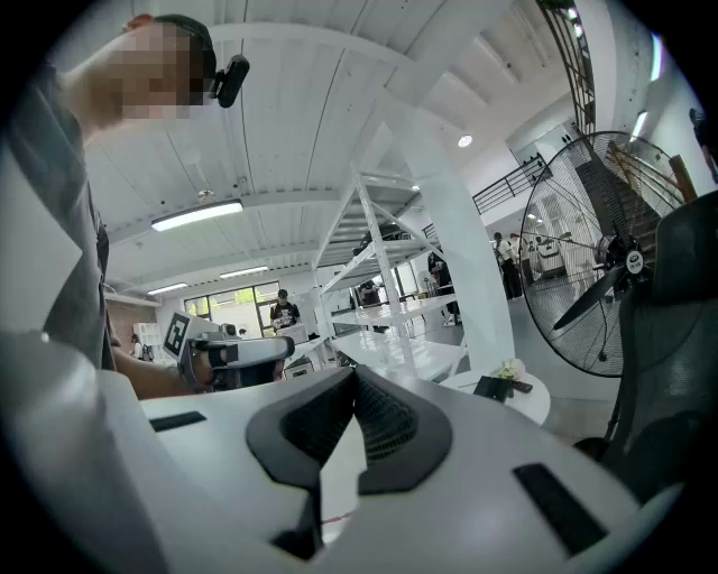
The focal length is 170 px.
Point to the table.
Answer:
(535,398)

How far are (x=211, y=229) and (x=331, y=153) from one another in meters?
2.37

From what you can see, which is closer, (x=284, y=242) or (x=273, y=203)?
(x=273, y=203)

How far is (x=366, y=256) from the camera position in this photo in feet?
3.44

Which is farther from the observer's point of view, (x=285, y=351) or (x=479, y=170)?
(x=479, y=170)

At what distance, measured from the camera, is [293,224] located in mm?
3142

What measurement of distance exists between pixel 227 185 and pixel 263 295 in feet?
11.81

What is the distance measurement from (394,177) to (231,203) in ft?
5.86

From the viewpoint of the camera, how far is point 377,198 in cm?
122.4

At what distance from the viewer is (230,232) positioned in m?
2.61

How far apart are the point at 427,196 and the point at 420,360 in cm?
119.3

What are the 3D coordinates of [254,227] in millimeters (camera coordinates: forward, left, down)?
(2738, 1937, -1062)

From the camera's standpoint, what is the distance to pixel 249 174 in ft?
5.33

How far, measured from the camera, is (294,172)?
6.142ft

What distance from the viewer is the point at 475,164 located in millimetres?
4420

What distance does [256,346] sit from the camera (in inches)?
6.75

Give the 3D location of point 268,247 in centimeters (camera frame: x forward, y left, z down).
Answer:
(376.6, 219.5, -90.7)

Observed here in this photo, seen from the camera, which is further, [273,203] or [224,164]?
[273,203]

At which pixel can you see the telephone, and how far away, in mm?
(490, 387), 462 mm
